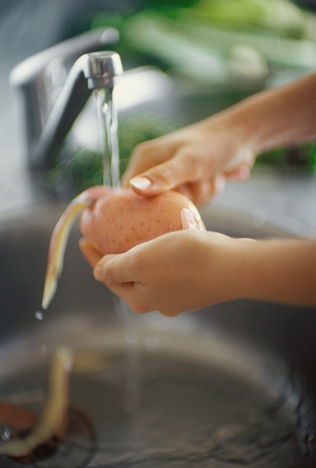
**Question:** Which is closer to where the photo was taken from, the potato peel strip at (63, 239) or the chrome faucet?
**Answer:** potato peel strip

